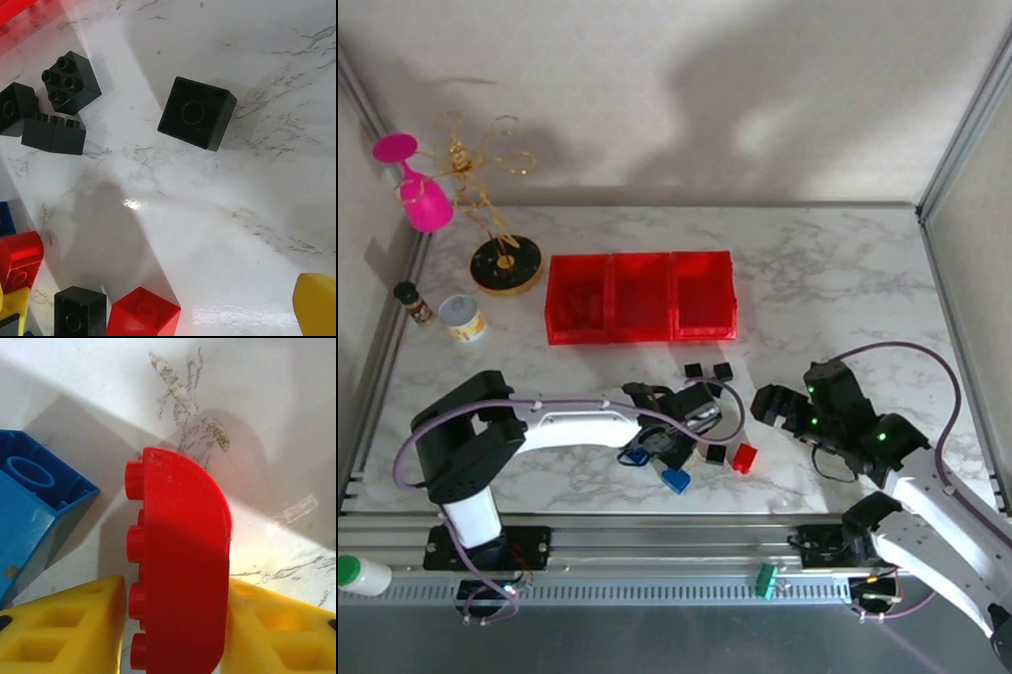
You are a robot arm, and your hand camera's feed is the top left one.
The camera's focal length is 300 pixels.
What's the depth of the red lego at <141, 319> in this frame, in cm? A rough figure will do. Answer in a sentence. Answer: The depth at the red lego at <141, 319> is 16 centimeters.
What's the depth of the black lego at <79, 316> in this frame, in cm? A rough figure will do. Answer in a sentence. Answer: The depth at the black lego at <79, 316> is 19 centimeters.
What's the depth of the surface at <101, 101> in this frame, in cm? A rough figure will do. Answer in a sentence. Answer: The depth at the surface at <101, 101> is 21 centimeters.
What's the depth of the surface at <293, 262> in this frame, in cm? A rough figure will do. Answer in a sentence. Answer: The depth at the surface at <293, 262> is 16 centimeters.
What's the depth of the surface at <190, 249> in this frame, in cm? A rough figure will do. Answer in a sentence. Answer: The depth at the surface at <190, 249> is 18 centimeters.
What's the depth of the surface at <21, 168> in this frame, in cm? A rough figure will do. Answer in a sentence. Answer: The depth at the surface at <21, 168> is 25 centimeters.
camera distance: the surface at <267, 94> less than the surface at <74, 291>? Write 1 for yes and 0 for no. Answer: 1
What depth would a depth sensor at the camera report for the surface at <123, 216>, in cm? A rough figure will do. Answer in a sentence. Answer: The depth at the surface at <123, 216> is 20 centimeters.
